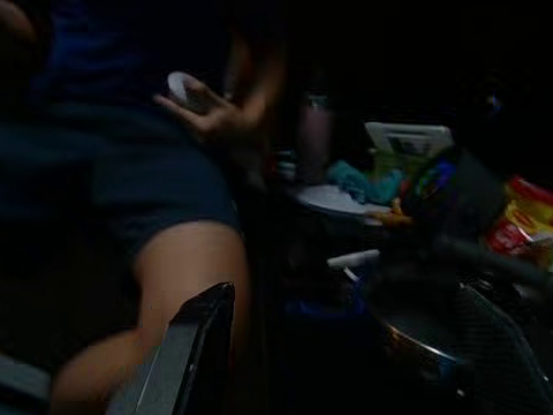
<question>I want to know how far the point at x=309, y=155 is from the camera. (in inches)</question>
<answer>32 in</answer>
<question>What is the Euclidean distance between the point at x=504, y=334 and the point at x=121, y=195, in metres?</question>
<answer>0.58 m</answer>
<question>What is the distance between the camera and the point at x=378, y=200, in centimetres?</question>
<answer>79 cm</answer>
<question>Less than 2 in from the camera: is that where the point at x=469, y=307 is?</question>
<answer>no</answer>
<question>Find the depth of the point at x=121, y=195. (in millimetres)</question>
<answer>609 mm</answer>
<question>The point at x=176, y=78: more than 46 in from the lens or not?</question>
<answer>no</answer>
